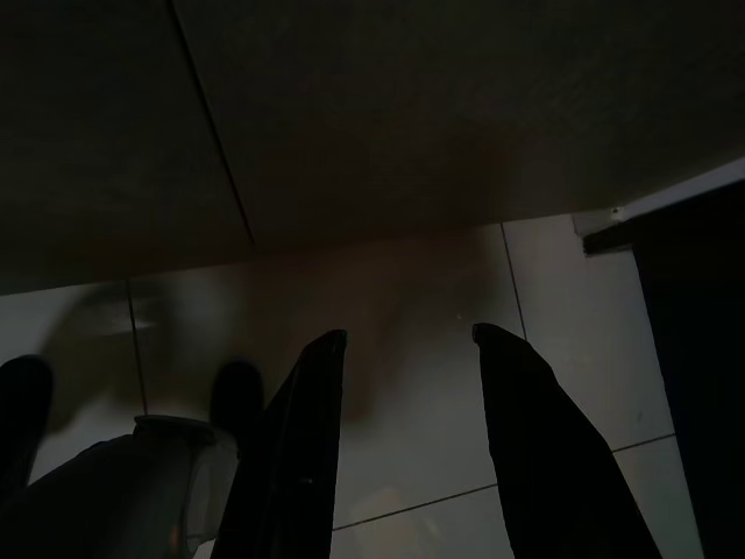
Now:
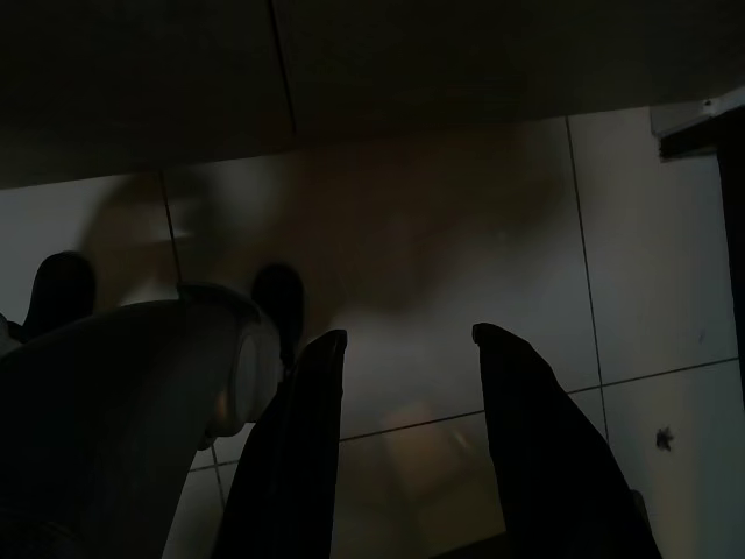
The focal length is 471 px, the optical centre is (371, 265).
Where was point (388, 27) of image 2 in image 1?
[327, 178]
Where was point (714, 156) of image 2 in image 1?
[630, 252]
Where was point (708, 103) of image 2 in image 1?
[615, 210]
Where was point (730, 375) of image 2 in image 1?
[671, 450]
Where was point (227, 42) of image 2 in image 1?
[191, 194]
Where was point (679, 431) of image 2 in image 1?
hidden
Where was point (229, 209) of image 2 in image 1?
[192, 310]
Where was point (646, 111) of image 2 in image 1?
[568, 215]
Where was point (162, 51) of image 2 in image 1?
[135, 202]
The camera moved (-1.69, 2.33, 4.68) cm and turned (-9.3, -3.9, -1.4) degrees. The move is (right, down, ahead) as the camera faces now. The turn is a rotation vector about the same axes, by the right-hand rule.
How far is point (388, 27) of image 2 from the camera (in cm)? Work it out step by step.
In image 1: (327, 178)
Lens distortion: small
With the camera's turn undone = (327, 178) rotated by (9.3, 3.9, 1.4) degrees = (361, 96)
Shift in y = 96 − 27 = 69 px
Pixels from centre = 96 − 265 = -169 px
Depth = (focal length × move down − pixels from centre × move ahead) ÷ shift = (471 × 2.33 − (-169) × 4.68) ÷ 69 = (1097.43 − (-790.92)) ÷ 69 = 1888.35 ÷ 69 = 27.4 cm
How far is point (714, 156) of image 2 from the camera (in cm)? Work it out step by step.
In image 1: (630, 252)
Lens distortion: small
With the camera's turn undone = (630, 252) rotated by (9.3, 3.9, 1.4) degrees = (680, 179)
Shift in x = 680 − 714 = -34 px
Pixels from centre = 680 − 371 = 309 px
Depth = (focal length × move right − pixels from centre × move ahead) ÷ shift = (471 × (-1.69) − 309 × 4.68) ÷ (-34) = (-795.99 − 1446.12) ÷ (-34) = -2242.11 ÷ (-34) = 65.9 cm
